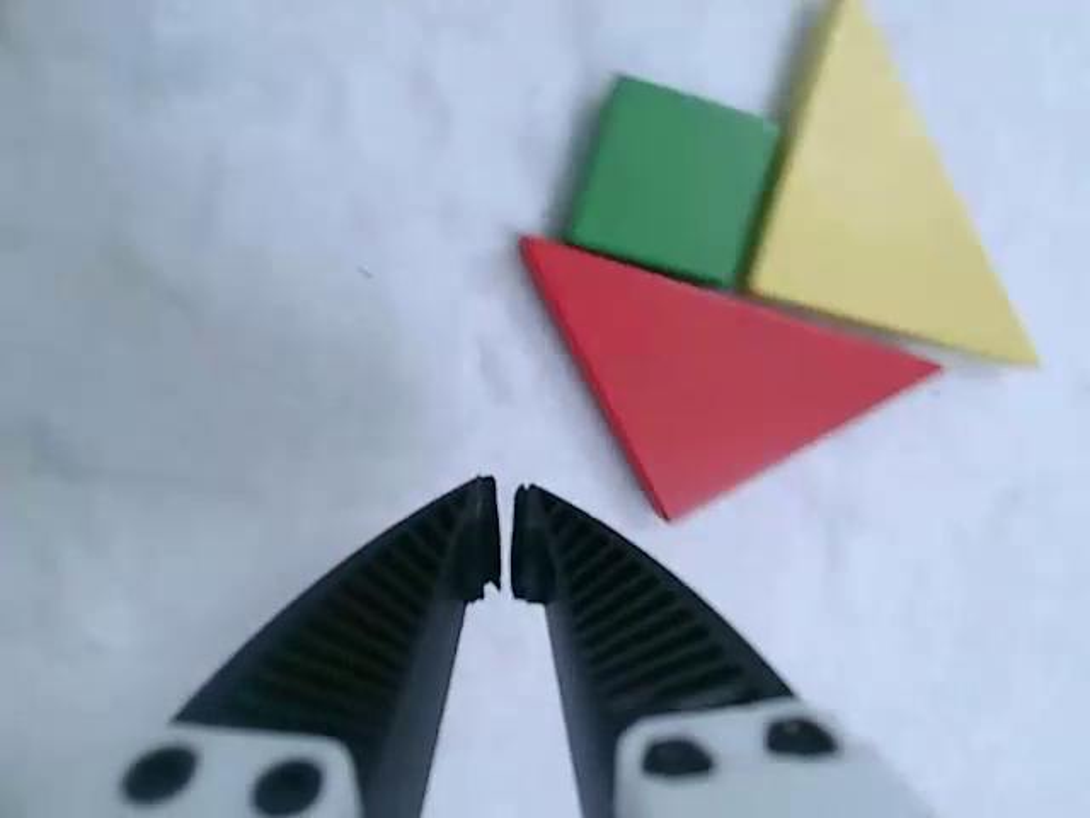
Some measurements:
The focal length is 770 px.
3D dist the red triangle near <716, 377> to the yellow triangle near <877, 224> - 2 inches.
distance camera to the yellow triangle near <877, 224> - 6 inches.
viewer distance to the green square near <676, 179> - 6 inches.
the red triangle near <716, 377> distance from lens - 6 inches.
